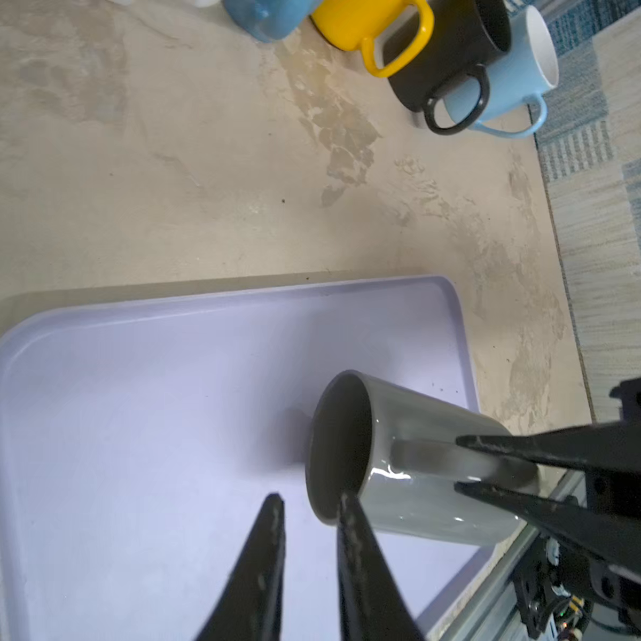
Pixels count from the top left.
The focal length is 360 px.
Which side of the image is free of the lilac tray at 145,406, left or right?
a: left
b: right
b

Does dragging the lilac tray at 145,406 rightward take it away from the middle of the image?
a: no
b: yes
a

